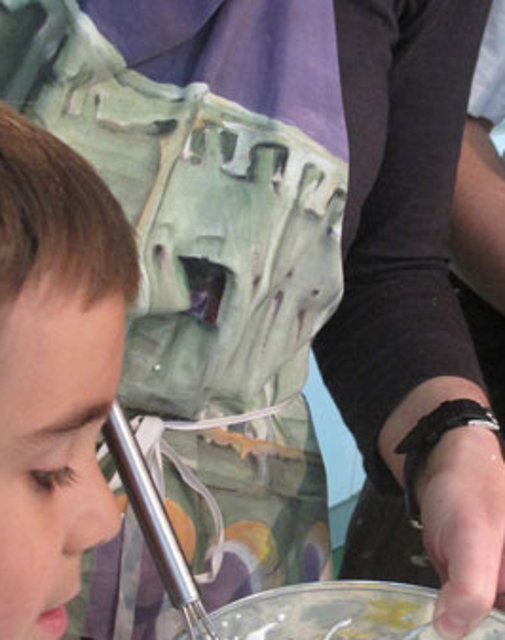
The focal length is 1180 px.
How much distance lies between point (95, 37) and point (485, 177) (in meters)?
0.45

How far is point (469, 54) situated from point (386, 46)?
3.4 inches

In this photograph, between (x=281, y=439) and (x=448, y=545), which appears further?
(x=281, y=439)

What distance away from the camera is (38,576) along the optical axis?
60 cm

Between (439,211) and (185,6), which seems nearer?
(185,6)

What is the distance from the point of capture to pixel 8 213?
1.87 feet

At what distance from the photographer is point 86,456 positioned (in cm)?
63

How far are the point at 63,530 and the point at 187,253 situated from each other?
0.81 ft

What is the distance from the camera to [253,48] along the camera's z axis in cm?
83

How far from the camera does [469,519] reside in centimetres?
74

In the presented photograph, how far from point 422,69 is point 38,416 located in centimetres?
49

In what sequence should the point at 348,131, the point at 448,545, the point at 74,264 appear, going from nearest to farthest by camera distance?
the point at 74,264 < the point at 448,545 < the point at 348,131

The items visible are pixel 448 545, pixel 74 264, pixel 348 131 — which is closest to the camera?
pixel 74 264

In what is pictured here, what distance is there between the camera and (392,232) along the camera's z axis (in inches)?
37.7

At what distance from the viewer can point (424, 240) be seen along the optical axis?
0.96m

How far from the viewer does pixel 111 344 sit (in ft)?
2.02

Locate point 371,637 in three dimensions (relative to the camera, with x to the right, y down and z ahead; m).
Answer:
(0.08, 0.21, 0.75)

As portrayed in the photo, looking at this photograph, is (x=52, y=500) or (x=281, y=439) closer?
(x=52, y=500)

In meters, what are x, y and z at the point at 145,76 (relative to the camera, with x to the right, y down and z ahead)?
(-0.07, -0.16, 0.79)

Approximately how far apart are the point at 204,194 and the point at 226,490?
221 mm

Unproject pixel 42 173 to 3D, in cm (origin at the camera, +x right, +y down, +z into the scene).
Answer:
(-10, -7, 60)

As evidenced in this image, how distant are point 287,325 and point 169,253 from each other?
115 millimetres

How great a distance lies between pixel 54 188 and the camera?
1.97 feet
